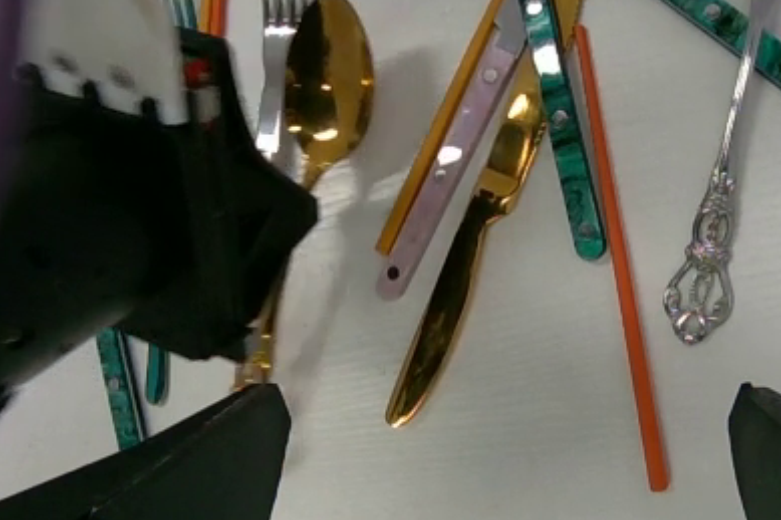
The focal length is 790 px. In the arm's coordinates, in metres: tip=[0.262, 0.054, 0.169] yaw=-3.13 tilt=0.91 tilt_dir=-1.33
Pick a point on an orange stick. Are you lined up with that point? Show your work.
Orange stick: at (641, 376)
Going straight down, the gripper lands at: (628, 355)
Gap right in the image ≈ 0.005 m
Gap up in the image ≈ -0.008 m
Image right, in the arm's axes = (cos(yaw), sin(yaw)) = (cos(-3.13), sin(-3.13)) = (-1.000, -0.012)
Image up, in the arm's axes = (-sin(yaw), cos(yaw)) = (0.012, -1.000)
Move = gap right × image right + gap up × image up = 0.005 × (-1.000, -0.012) + (-0.008) × (0.012, -1.000) = (-0.005, 0.008) m
Target = tip + move = (0.262, 0.054) + (-0.005, 0.008) = (0.257, 0.062) m
Length of the move = √((-0.005)² + 0.008²) = 0.009 m
Lined up (within 0.02 m)? 0.009 < 0.02, so yes
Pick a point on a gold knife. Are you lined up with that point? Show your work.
Gold knife: at (502, 175)
Going straight down, the gripper lands at: (628, 355)
Gap right in the image ≈ -0.050 m
Gap up in the image ≈ 0.073 m
Image right, in the arm's axes = (cos(yaw), sin(yaw)) = (cos(-3.13), sin(-3.13)) = (-1.000, -0.012)
Image up, in the arm's axes = (-sin(yaw), cos(yaw)) = (0.012, -1.000)
Move = gap right × image right + gap up × image up = -0.050 × (-1.000, -0.012) + 0.073 × (0.012, -1.000) = (0.051, -0.072) m
Target = tip + move = (0.262, 0.054) + (0.051, -0.072) = (0.313, -0.018) m
Length of the move = √(0.051² + (-0.072)²) = 0.088 m
Lined up (within 0.02 m)? 0.088 ≥ 0.02, so no
